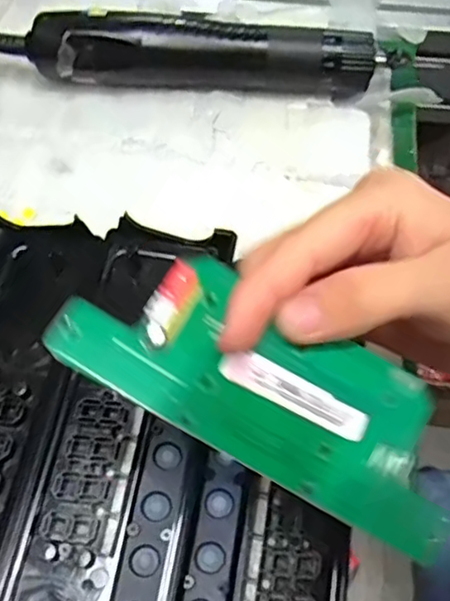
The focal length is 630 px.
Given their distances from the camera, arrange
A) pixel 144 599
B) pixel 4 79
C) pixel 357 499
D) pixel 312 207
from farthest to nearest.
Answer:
pixel 4 79
pixel 312 207
pixel 144 599
pixel 357 499

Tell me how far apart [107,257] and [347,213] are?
15.4 cm

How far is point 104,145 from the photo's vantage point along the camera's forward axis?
1.202 feet

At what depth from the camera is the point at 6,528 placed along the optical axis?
0.850ft

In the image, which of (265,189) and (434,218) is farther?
(265,189)

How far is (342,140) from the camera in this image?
1.219 ft

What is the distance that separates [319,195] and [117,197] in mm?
112

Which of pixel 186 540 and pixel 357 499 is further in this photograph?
pixel 186 540

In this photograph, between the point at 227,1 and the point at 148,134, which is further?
the point at 227,1

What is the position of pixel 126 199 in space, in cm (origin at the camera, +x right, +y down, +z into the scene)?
(-5.4, -5.5, 35.0)

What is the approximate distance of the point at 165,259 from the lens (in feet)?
1.05

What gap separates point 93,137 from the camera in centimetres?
36.9

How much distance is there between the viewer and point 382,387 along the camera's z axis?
0.21 m

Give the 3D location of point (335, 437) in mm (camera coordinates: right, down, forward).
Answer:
(36, 44, 198)

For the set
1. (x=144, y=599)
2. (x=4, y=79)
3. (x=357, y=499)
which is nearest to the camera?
(x=357, y=499)

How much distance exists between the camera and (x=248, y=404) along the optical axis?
198 millimetres

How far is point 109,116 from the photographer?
37.5 centimetres

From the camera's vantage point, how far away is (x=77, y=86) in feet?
1.25

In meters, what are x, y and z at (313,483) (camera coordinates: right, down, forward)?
(0.028, 0.057, 0.192)

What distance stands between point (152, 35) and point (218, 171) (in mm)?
86

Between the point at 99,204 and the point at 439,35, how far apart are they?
0.851ft

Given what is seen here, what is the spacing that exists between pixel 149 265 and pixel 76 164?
0.273 feet
